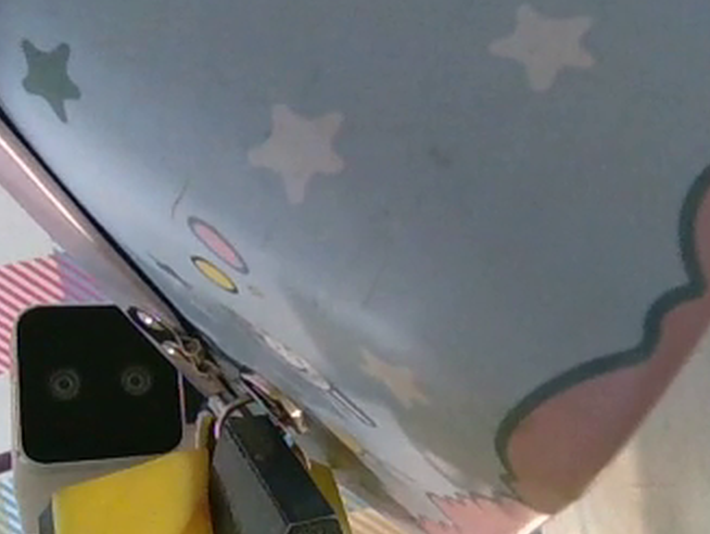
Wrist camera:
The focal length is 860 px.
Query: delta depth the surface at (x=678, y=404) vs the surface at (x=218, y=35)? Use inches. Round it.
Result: 9
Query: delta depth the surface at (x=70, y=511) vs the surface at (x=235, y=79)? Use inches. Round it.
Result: 3
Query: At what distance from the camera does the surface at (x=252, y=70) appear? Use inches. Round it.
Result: 3
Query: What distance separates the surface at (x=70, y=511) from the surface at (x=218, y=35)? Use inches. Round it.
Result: 4
